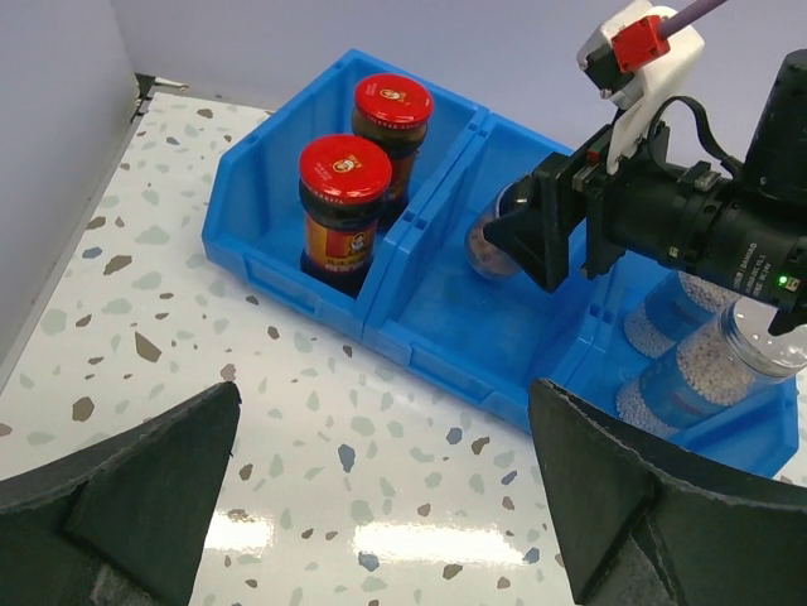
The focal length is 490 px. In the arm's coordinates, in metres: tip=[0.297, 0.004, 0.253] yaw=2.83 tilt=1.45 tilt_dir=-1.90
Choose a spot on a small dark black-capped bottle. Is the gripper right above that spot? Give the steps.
Small dark black-capped bottle: pixel (489, 259)
Where the gripper would land: (338, 535)
Error right in the image: about 0.110 m
Error up in the image: about 0.213 m
Image right, in the arm's axes = (cos(yaw), sin(yaw)) = (cos(2.83), sin(2.83)) = (-0.952, 0.307)
Image up, in the arm's axes = (-sin(yaw), cos(yaw)) = (-0.307, -0.952)
Move = error right * image right + error up * image up = 0.110 * (-0.952, 0.307) + 0.213 * (-0.307, -0.952) = (-0.170, -0.169) m
Goal = tip + move = (0.297, 0.004) + (-0.170, -0.169) = (0.127, -0.165) m
Length of the move = sqrt((-0.170)^2 + (-0.169)^2) = 0.240 m
Lined up (within 0.02 m)? 0.240 >= 0.02, so no
